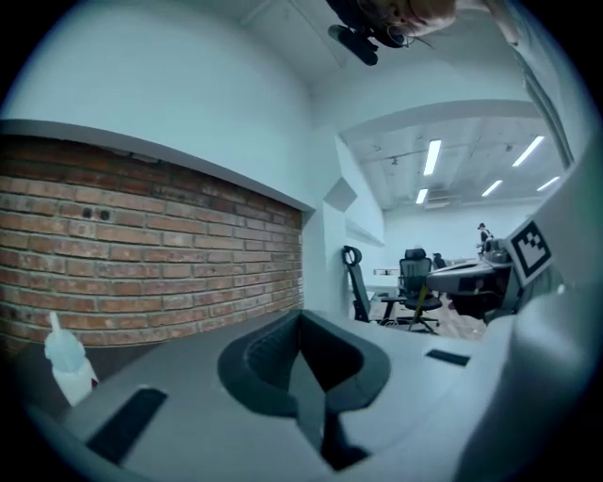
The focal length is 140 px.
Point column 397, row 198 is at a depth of 376 cm.
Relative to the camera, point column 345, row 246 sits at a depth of 106 cm.
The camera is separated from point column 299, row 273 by 97 cm.
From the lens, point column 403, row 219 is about 388 cm away.
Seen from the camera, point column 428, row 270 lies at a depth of 157 cm.
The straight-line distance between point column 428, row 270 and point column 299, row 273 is 190 cm.
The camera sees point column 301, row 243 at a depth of 102 cm.
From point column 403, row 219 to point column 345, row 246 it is 412 cm.
